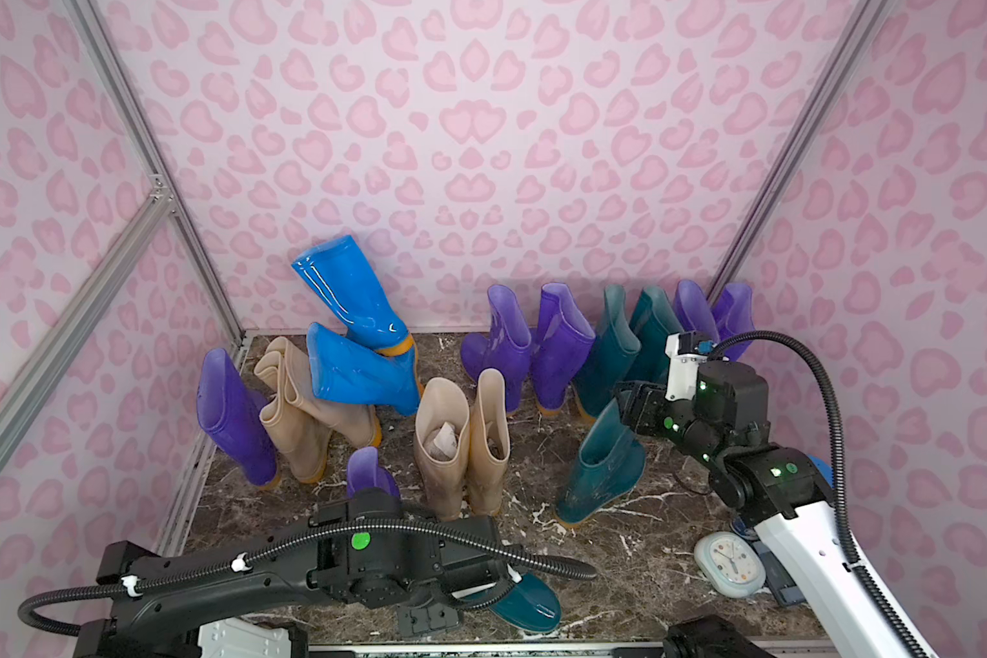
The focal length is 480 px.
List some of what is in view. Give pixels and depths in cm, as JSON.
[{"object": "beige rain boot upright", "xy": [488, 452], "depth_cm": 70.3}, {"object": "beige rain boot lying", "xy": [443, 412], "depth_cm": 83.4}, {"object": "white alarm clock", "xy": [725, 564], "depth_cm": 83.2}, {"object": "aluminium diagonal beam", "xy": [139, 225], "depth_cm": 86.4}]
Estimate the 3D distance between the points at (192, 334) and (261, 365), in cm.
38.3
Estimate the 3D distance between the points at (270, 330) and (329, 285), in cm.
34.8
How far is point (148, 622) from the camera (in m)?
0.382
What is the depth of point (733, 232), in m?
1.061
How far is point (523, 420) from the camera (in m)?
1.057
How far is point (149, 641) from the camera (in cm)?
39.2
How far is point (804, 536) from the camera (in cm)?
44.8
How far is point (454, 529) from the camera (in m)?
0.430
